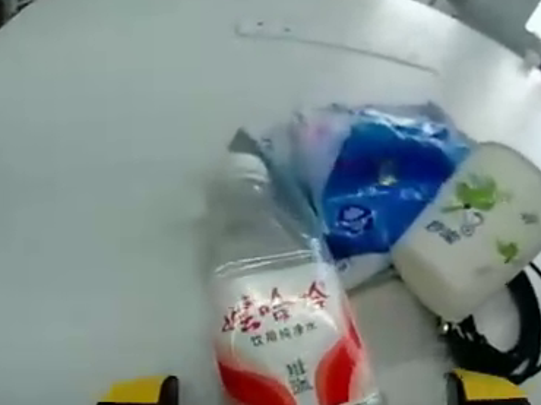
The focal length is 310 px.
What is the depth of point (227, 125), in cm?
20.4
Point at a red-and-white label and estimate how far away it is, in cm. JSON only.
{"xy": [291, 354], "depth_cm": 8.7}
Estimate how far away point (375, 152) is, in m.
0.16
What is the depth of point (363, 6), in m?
0.48
